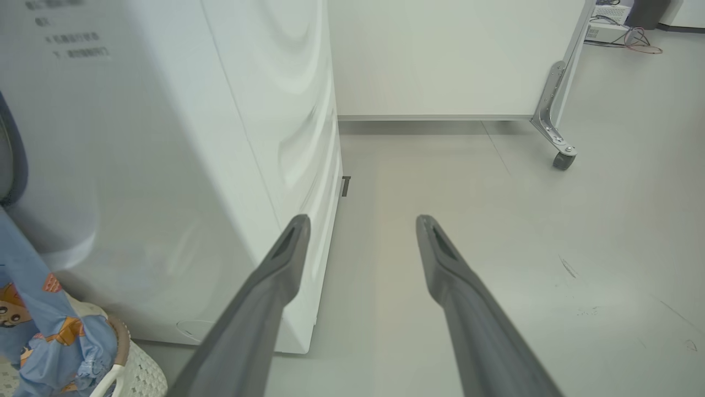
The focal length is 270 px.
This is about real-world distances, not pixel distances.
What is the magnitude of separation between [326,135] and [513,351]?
1.559ft

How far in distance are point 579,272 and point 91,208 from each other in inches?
26.00

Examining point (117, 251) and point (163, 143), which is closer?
point (163, 143)

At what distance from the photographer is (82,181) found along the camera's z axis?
0.168 meters

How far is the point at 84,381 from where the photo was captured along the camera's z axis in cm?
26.0

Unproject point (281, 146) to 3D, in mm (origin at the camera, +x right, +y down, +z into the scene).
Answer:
(-62, -72, 265)

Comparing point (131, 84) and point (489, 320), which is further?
point (131, 84)

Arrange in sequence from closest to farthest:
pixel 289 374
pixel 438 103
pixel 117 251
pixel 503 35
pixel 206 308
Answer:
1. pixel 117 251
2. pixel 206 308
3. pixel 289 374
4. pixel 503 35
5. pixel 438 103

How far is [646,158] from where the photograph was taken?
0.708 meters

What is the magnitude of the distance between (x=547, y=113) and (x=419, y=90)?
14.72 inches

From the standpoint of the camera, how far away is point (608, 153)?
2.421 feet

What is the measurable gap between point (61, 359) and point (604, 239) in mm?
828

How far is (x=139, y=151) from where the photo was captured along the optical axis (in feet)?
0.479

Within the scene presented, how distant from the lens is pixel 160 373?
36.7 cm

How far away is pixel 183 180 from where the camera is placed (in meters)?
0.159

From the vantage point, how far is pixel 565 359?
0.369 metres

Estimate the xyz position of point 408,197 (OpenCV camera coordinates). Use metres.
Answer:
(0.150, -0.056, 0.660)

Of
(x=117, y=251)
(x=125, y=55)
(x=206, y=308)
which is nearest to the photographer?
(x=125, y=55)

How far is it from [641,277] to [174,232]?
693 millimetres

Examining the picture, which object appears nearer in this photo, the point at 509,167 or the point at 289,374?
the point at 289,374

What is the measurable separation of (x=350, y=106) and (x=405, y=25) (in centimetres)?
24.0

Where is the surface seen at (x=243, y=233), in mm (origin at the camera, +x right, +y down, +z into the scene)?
(-73, 9, 196)

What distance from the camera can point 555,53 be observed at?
0.660m
